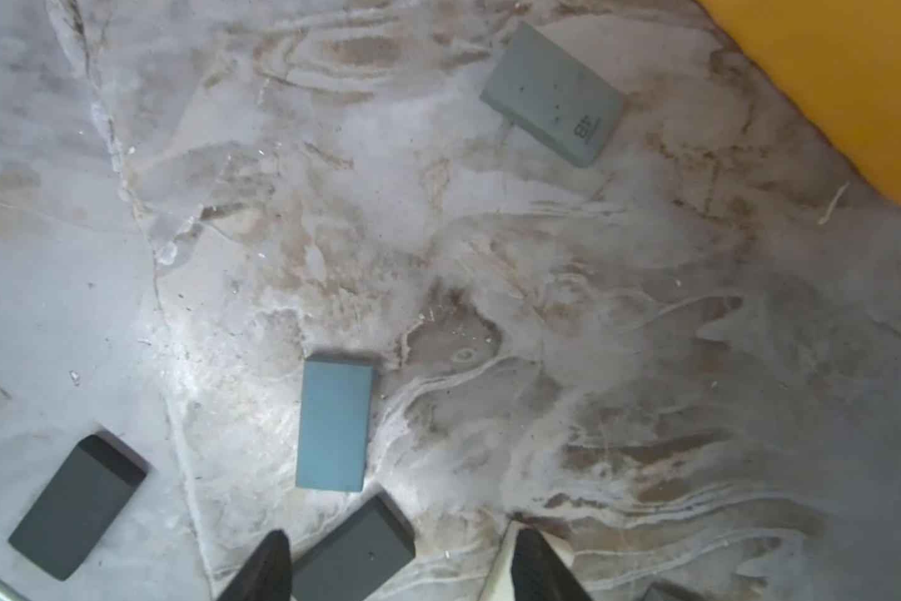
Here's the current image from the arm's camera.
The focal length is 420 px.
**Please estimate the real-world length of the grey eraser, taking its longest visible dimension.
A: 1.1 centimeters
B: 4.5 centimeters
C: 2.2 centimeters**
B

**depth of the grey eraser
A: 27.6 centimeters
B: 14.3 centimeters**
B

